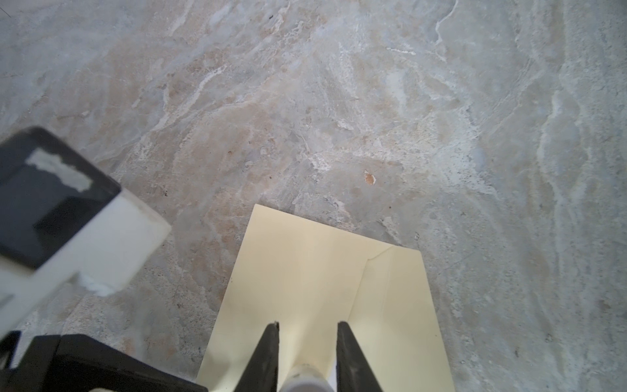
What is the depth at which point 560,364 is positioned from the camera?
0.137 meters

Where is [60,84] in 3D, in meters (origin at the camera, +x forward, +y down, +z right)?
(0.238, -0.129, -0.260)

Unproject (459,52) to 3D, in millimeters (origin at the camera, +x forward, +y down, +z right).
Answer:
(203, -137, 145)

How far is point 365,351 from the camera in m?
0.147

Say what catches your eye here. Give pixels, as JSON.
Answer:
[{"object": "white glue stick", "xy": [307, 376]}]

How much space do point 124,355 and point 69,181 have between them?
0.094m

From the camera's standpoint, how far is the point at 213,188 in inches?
7.41

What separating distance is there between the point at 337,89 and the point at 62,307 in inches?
11.21

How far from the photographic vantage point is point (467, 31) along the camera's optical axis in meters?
0.209

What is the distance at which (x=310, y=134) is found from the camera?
194 millimetres

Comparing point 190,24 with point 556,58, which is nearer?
point 556,58

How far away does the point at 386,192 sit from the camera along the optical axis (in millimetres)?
174

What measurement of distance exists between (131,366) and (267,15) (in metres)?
0.303

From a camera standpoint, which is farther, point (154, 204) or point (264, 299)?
point (154, 204)

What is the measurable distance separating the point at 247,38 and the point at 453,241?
0.264 m

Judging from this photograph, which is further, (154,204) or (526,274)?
(154,204)

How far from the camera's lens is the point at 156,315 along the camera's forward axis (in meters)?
0.164

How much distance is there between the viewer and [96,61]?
243mm
